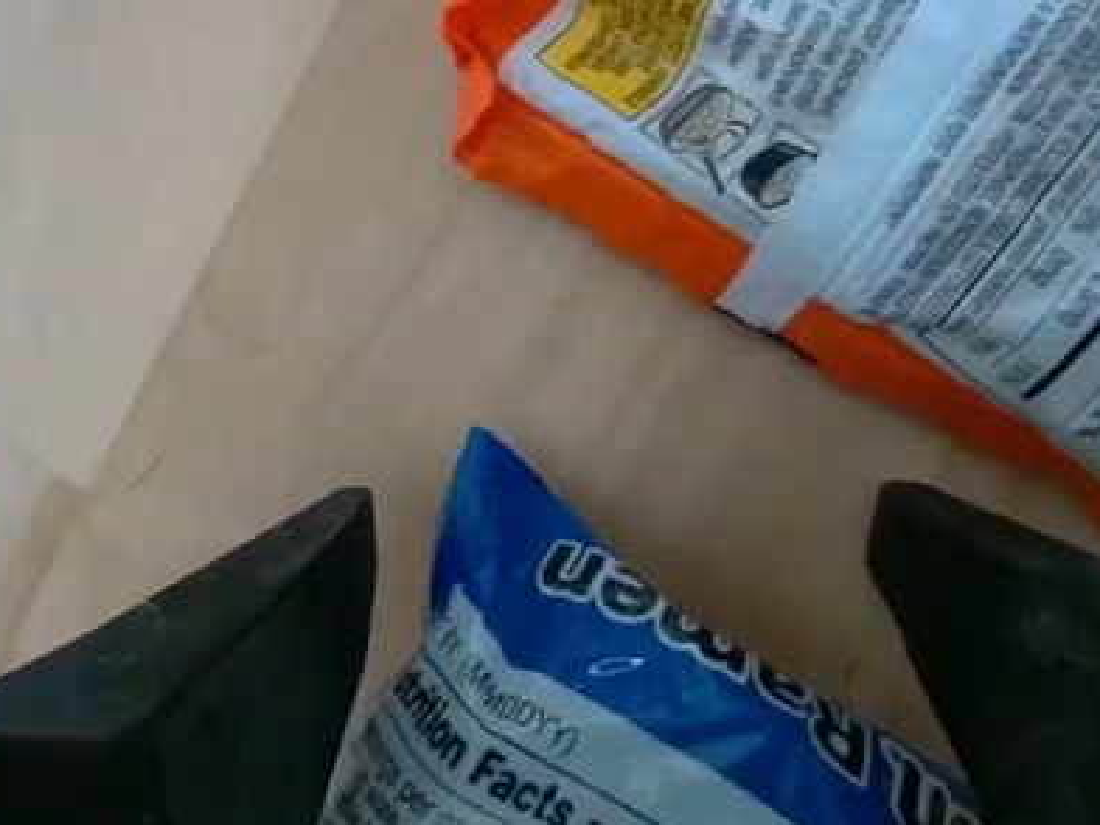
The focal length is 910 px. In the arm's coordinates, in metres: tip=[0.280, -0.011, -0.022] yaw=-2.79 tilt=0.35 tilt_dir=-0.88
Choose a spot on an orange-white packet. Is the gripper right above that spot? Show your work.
Orange-white packet: pixel (969, 119)
Where the gripper would land: (637, 537)
Error right in the image ≈ 0.030 m
Error up in the image ≈ 0.042 m
Image right, in the arm's axes = (cos(yaw), sin(yaw)) = (cos(-2.79), sin(-2.79)) = (-0.939, -0.344)
Image up, in the arm's axes = (-sin(yaw), cos(yaw)) = (0.344, -0.939)
Move = error right · image right + error up · image up = 0.030 · (-0.939, -0.344) + 0.042 · (0.344, -0.939) = (-0.014, -0.050) m
Goal = tip + move = (0.280, -0.011) + (-0.014, -0.050) = (0.266, -0.061) m
Length of the move = √((-0.014)² + (-0.050)²) = 0.052 m
Lined up (within 0.02 m)? 0.052 ≥ 0.02, so no
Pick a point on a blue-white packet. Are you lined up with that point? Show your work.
Blue-white packet: pixel (604, 725)
Where the gripper would land: (637, 537)
Error right in the image ≈ -0.002 m
Error up in the image ≈ -0.010 m
Image right, in the arm's axes = (cos(yaw), sin(yaw)) = (cos(-2.79), sin(-2.79)) = (-0.939, -0.344)
Image up, in the arm's axes = (-sin(yaw), cos(yaw)) = (0.344, -0.939)
Move = error right · image right + error up · image up = -0.002 · (-0.939, -0.344) + (-0.010) · (0.344, -0.939) = (-0.002, 0.010) m
Goal = tip + move = (0.280, -0.011) + (-0.002, 0.010) = (0.278, -0.001) m
Length of the move = √((-0.002)² + 0.010²) = 0.010 m
Lined up (within 0.02 m)? 0.010 < 0.02, so yes
